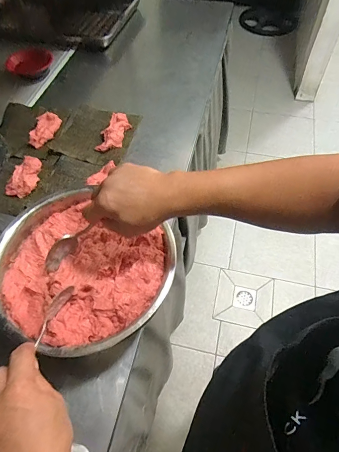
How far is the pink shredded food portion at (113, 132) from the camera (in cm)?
81.6
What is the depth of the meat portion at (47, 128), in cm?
82.6
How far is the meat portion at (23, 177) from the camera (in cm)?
73.7
